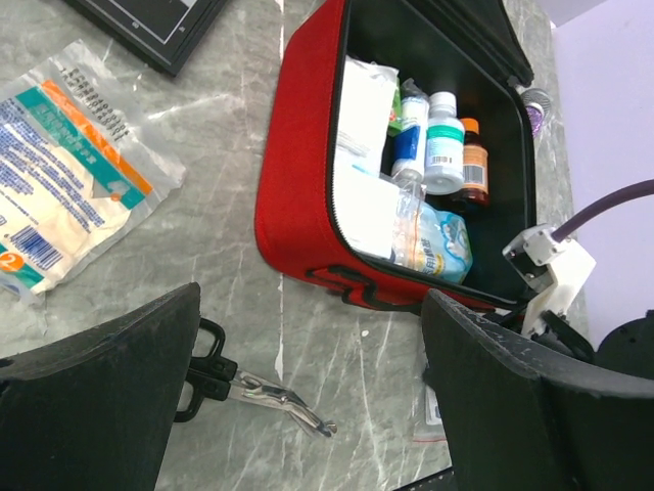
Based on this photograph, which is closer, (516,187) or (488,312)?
(488,312)

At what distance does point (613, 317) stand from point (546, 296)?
505 mm

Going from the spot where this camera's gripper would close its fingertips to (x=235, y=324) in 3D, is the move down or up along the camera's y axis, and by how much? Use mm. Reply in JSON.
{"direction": "down", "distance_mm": 35}

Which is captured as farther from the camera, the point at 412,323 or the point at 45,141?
the point at 412,323

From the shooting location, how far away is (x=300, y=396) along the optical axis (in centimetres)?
29.7

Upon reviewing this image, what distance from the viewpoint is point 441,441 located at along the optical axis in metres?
0.386

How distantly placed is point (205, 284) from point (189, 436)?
0.307ft

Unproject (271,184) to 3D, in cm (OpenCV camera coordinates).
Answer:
(-3.8, -4.4, 27.8)

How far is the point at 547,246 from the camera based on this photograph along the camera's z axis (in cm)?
26.4

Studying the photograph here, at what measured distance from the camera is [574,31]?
752mm

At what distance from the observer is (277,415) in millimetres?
283

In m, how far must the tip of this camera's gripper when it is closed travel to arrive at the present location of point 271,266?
0.151

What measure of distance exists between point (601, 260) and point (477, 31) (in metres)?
0.517

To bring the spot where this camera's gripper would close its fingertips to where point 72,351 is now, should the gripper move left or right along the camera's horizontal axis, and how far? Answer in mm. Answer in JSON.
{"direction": "left", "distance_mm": 48}

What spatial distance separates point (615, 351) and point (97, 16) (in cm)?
32.9

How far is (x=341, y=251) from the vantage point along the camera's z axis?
9.21 inches

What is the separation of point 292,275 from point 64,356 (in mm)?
221

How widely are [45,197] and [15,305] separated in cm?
5.7

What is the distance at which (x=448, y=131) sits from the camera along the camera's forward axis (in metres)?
0.384

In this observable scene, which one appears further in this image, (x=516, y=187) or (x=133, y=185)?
(x=516, y=187)

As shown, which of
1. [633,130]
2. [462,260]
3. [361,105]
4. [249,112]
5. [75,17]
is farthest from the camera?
[633,130]

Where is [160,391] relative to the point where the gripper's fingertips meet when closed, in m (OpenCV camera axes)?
(-0.042, 0.024, -0.035)

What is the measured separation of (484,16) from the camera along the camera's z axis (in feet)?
1.182

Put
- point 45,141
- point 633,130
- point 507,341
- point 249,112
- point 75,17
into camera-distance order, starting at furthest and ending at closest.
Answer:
point 633,130 > point 249,112 > point 75,17 > point 45,141 > point 507,341

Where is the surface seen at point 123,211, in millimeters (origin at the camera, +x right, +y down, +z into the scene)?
(-119, -22, 234)

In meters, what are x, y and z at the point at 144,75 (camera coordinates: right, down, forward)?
(-0.118, -0.112, 0.258)

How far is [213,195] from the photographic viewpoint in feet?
0.906
